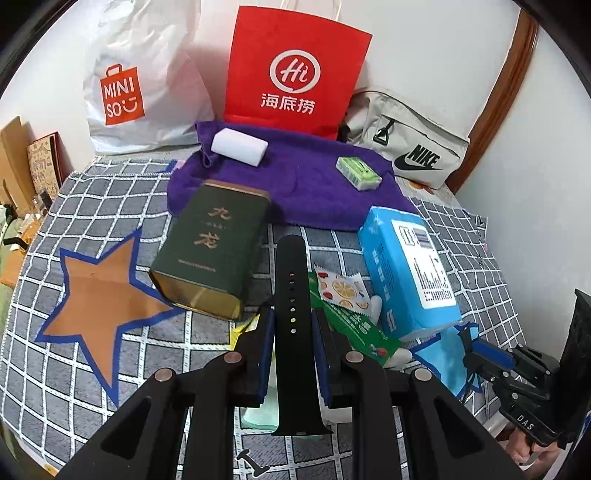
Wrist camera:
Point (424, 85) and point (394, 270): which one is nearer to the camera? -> Point (394, 270)
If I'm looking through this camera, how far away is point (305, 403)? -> Approx. 87 mm
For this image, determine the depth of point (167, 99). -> Approx. 240 mm
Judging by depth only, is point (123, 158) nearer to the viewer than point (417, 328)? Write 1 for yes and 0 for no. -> 0
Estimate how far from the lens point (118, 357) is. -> Approx. 147 mm
